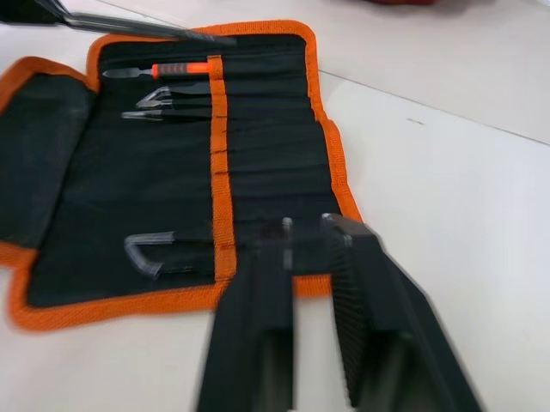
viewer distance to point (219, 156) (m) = 0.191
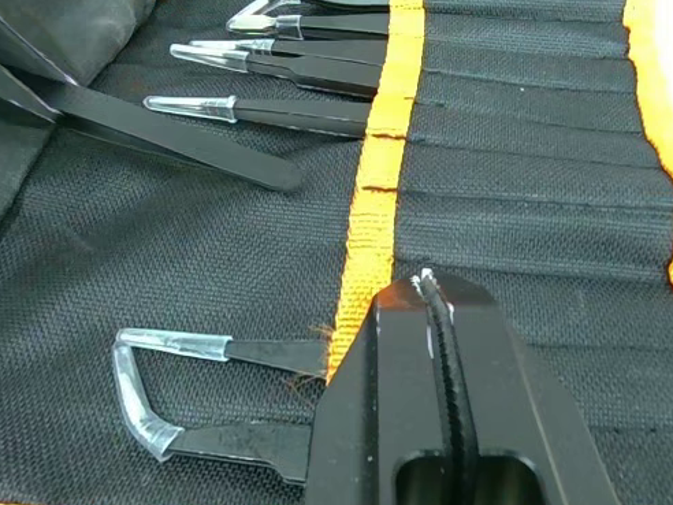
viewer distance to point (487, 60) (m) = 0.146
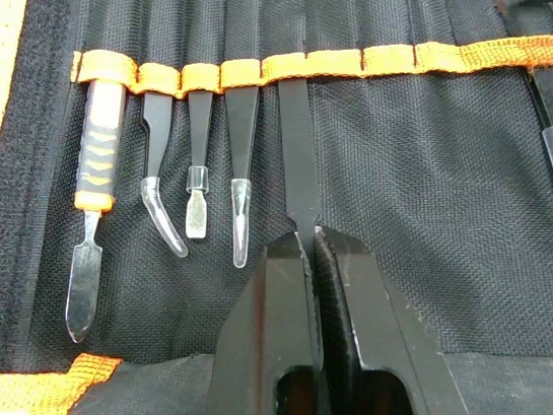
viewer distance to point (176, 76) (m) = 0.120
